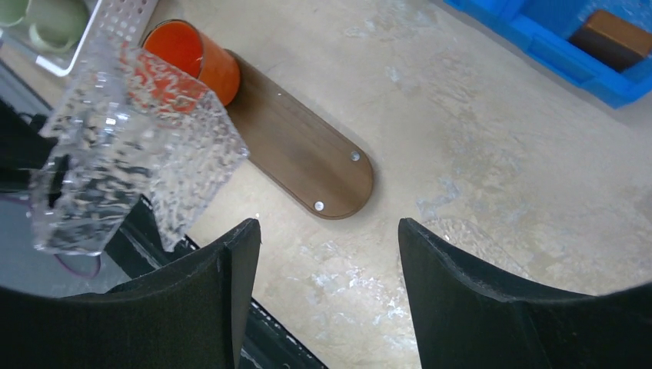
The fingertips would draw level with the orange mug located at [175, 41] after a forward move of 30.9 cm.
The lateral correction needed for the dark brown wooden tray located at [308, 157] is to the left.
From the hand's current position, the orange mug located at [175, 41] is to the left.
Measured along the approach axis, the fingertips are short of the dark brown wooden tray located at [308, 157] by 21.4 cm.
